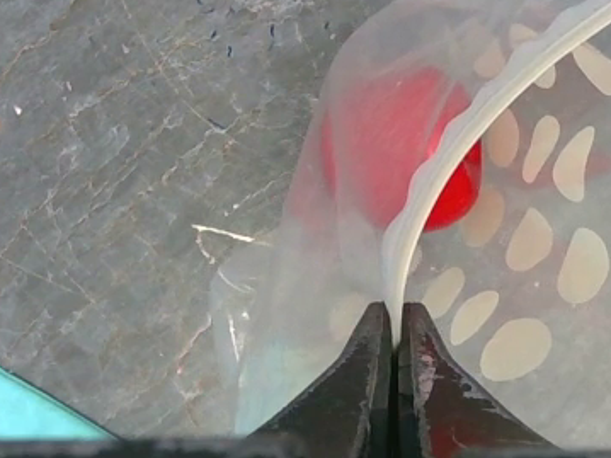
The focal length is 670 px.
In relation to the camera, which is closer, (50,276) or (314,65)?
(314,65)

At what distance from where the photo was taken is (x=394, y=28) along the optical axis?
0.371m

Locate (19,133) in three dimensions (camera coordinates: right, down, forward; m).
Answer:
(-0.164, -0.056, 0.415)

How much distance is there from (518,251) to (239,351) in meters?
0.176

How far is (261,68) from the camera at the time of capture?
1.296 ft

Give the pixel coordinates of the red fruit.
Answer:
(383,142)

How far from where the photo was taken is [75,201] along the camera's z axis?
1.353ft

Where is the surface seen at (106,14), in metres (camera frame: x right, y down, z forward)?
(-0.114, -0.125, 0.405)

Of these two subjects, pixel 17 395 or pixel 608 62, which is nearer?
pixel 608 62

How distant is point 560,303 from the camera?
15.22 inches

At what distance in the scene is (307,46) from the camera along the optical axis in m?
0.391

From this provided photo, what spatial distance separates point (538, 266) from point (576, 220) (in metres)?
0.037

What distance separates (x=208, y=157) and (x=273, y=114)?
0.149 ft

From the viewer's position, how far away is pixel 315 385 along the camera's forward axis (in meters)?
0.098

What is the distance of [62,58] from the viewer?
40.9cm

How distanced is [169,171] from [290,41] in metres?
0.103

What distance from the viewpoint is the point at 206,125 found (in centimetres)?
40.0
